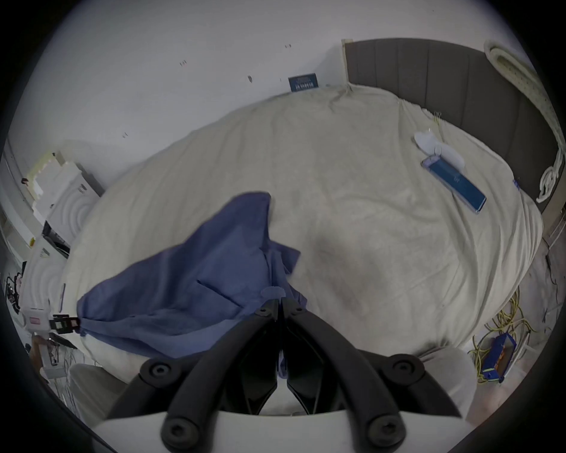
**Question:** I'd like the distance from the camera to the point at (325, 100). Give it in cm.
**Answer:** About 56.0 cm.

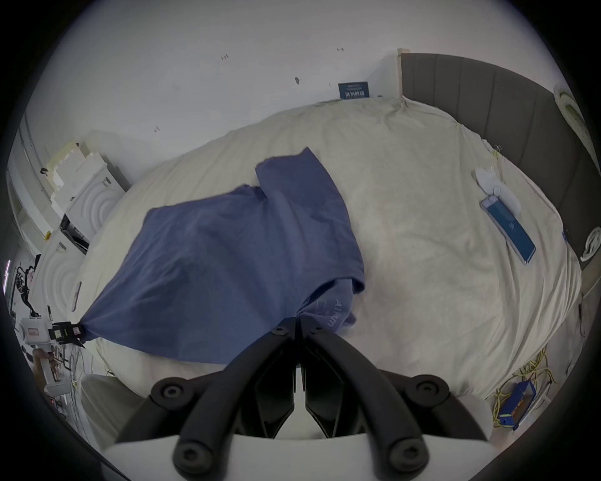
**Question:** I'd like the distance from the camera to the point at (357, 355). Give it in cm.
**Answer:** About 6.2 cm.

